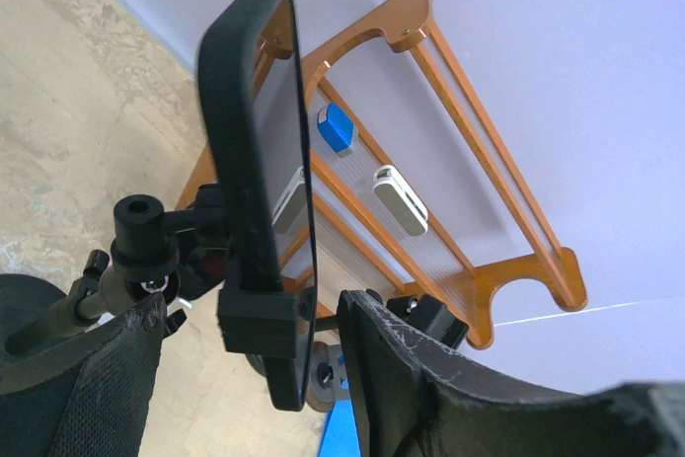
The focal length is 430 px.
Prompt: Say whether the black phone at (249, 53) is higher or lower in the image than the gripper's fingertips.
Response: higher

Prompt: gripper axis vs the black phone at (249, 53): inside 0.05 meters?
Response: no

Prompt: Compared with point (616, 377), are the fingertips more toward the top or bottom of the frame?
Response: top

